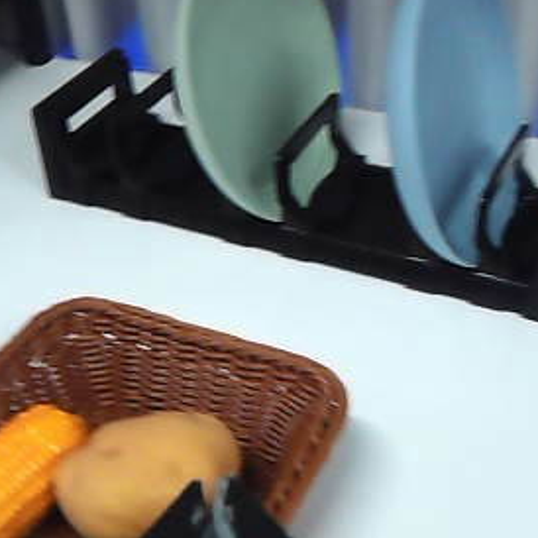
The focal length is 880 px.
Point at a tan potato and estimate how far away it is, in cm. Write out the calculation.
Pixel: (134, 464)
Edges: (65, 513), (220, 424)
Span in pixels = sqrt((220 - 65)^2 + (513 - 424)^2) = 179 px
Real span: about 8.4 cm
Depth = focal length * real span / span in pixels = 880 * 8.4 / 179 = 41.3 cm
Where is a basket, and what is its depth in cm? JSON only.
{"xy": [105, 360], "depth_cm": 51.5}
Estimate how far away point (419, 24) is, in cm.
49.8
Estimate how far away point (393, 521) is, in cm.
46.3
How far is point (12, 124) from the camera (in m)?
0.821
